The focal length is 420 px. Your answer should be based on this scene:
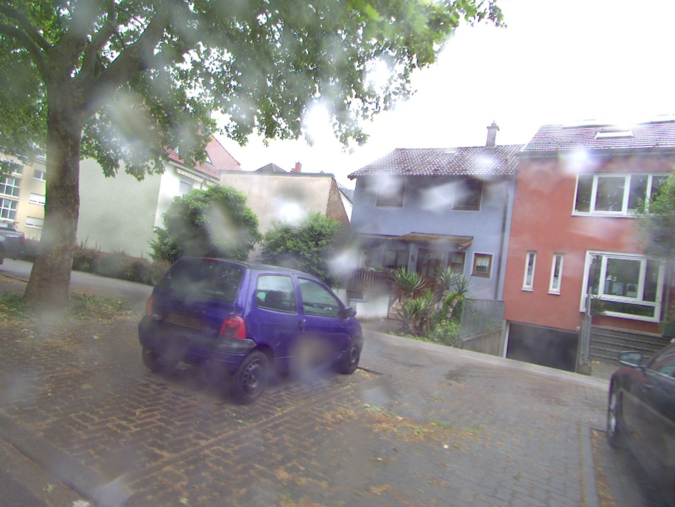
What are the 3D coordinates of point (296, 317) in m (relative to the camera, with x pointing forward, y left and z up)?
(4.93, 0.49, -0.73)

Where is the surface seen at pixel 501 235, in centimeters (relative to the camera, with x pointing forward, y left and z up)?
(1622, -635, 64)

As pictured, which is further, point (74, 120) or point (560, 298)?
point (560, 298)

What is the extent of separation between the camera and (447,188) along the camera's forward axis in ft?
57.4

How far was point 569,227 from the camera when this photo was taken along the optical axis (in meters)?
15.1

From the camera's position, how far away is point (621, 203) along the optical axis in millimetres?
17778

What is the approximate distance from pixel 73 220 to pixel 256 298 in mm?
5433

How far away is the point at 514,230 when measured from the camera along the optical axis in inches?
629

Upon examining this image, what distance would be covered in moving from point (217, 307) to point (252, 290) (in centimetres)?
39

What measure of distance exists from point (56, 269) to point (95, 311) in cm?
99

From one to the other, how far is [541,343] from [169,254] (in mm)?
17805

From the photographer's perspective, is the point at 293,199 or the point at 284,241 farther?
the point at 293,199

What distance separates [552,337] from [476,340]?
5777 mm

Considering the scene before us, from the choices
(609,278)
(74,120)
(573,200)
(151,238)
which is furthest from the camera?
(151,238)

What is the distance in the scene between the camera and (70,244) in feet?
25.6

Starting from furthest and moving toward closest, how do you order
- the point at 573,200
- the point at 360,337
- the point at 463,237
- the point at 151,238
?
1. the point at 151,238
2. the point at 463,237
3. the point at 573,200
4. the point at 360,337

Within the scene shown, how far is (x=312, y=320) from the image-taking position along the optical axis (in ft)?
17.3

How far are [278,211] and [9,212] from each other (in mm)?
41930

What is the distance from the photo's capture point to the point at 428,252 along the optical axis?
17.7m

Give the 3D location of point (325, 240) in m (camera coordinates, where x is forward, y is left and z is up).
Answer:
(17.76, 0.51, 0.55)

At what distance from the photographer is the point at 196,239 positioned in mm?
19800

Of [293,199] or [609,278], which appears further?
[293,199]

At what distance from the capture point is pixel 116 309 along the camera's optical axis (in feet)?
27.3
